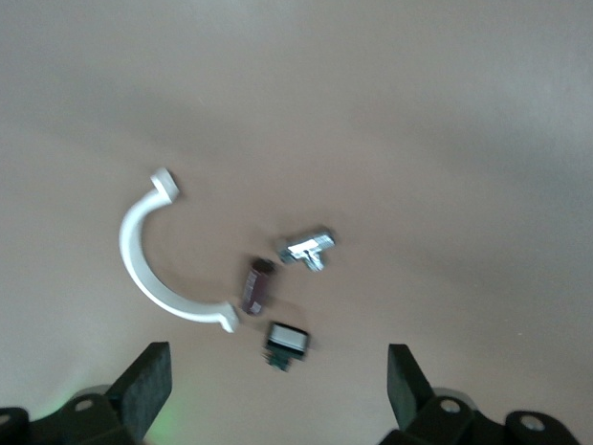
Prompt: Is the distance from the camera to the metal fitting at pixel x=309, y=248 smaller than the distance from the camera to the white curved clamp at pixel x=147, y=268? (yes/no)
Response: yes

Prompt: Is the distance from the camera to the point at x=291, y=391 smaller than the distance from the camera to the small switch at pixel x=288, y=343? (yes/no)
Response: no

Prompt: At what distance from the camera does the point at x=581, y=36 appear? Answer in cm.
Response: 29.1

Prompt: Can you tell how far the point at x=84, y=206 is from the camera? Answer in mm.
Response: 422

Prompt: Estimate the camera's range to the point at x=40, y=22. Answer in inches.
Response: 13.6

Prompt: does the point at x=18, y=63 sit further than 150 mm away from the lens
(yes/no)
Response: yes

